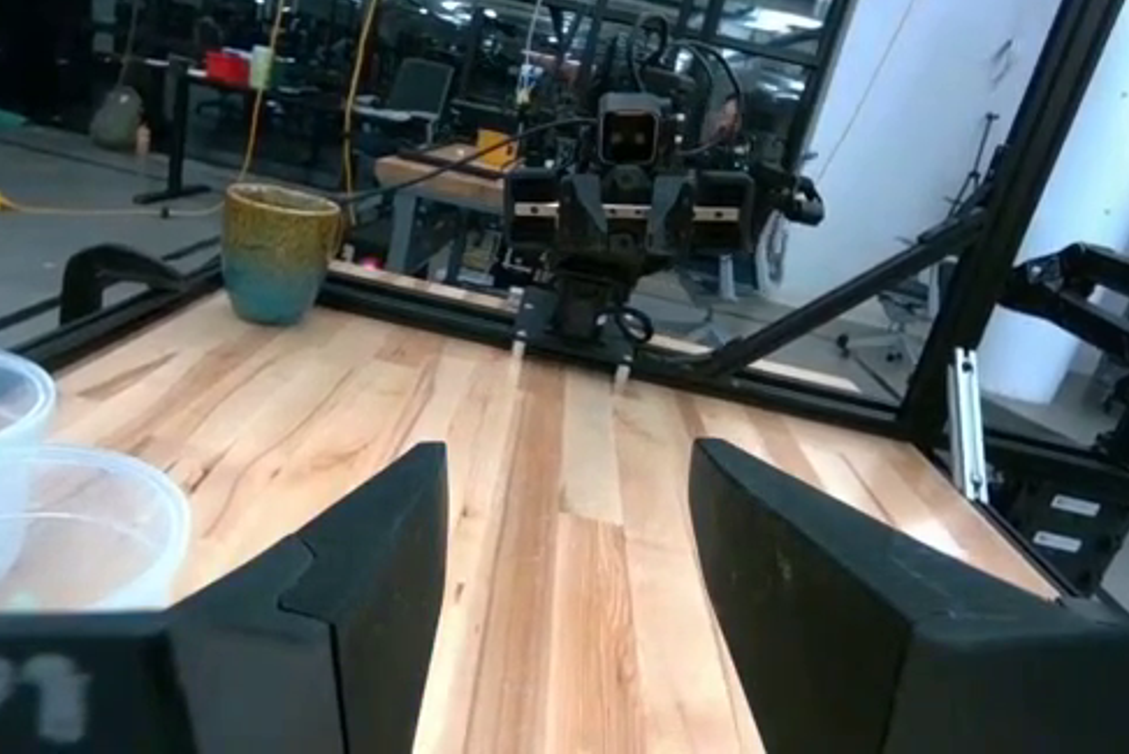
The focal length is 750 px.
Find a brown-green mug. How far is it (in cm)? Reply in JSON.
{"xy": [283, 221], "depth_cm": 66.2}
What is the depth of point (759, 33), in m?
3.530
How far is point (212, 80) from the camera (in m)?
3.827
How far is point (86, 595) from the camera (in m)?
0.282
